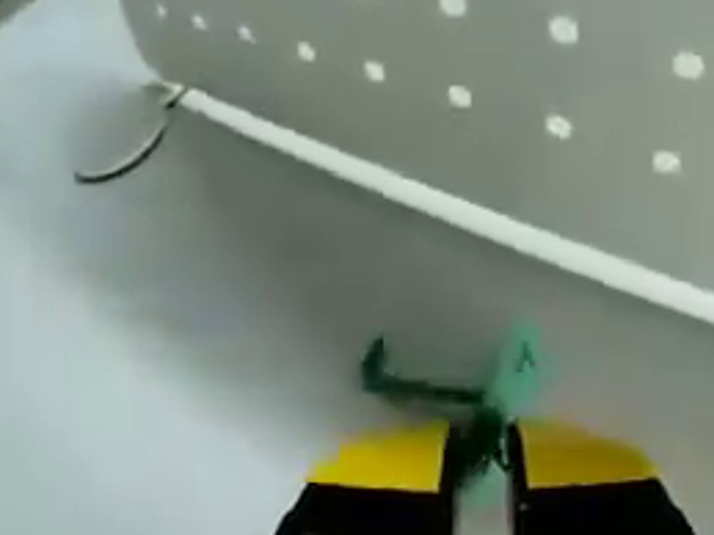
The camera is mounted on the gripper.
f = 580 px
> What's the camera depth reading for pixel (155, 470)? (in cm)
about 14.7 cm
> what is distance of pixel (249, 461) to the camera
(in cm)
about 14.4 cm
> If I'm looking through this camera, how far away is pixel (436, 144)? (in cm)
about 15.4 cm
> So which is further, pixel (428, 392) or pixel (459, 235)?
pixel (459, 235)
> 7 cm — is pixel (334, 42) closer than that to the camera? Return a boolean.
false
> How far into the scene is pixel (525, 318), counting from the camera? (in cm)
about 15.2 cm
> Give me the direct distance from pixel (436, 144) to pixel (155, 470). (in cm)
about 11.9 cm
